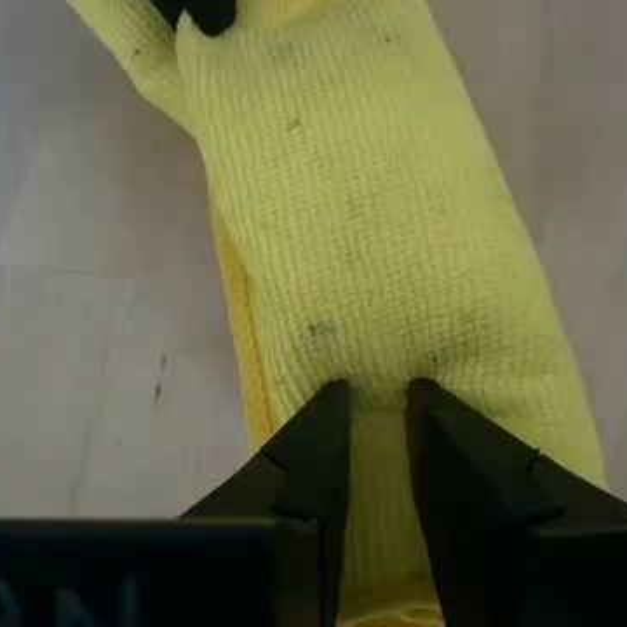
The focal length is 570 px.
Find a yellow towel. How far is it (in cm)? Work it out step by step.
Position in the image: (384, 281)
Endpoints: (232, 319), (513, 202)
Size in the image = sqrt((513 - 232)^2 + (319 - 202)^2) = 304 px
True size: about 5.7 cm
Depth = focal length * true size / size in the image = 570 * 5.7 / 304 = 10.7 cm
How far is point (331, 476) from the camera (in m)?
0.070
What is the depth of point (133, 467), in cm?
12.1
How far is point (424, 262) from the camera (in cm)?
9.9
